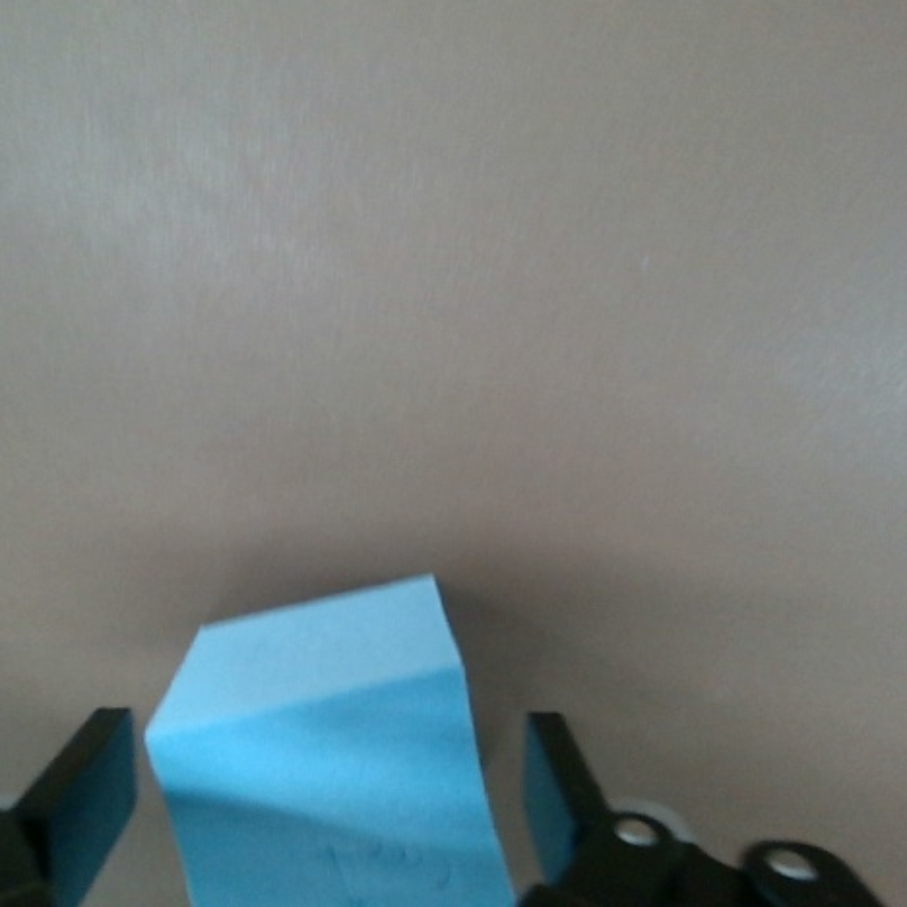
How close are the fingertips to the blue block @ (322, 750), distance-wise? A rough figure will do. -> It's 3 cm.
